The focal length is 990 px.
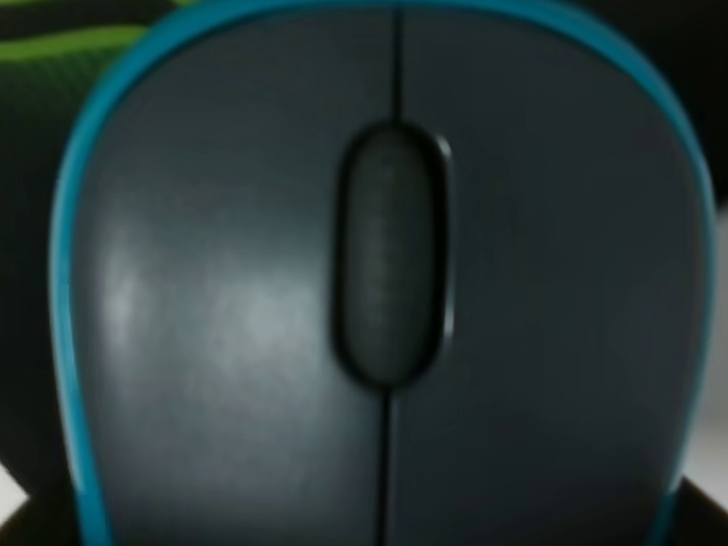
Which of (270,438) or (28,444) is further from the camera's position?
(28,444)

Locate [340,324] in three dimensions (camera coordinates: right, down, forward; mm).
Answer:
(-2, 5, 88)

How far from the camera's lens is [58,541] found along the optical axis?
92 millimetres

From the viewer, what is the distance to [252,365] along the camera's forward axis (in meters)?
0.09

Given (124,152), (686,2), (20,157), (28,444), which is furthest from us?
(28,444)

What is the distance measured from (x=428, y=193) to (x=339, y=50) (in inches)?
0.58

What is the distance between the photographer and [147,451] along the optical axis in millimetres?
89

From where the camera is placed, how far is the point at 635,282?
9.1 centimetres

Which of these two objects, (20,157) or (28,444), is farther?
(28,444)

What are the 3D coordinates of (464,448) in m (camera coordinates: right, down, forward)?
(0.009, 0.016, 0.090)

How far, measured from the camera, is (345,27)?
87 millimetres

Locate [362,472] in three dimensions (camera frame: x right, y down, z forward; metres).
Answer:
(0.000, 0.018, 0.089)

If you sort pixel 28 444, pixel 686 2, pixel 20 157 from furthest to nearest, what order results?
1. pixel 28 444
2. pixel 20 157
3. pixel 686 2

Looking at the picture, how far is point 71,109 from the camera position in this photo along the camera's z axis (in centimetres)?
20.9

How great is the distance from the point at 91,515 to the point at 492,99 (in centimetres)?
5.3

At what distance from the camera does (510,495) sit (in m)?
0.09

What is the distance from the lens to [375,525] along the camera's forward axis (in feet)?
0.29

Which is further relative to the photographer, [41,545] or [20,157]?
[20,157]

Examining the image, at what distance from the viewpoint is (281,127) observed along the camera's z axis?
0.285 feet

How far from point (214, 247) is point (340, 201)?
12mm
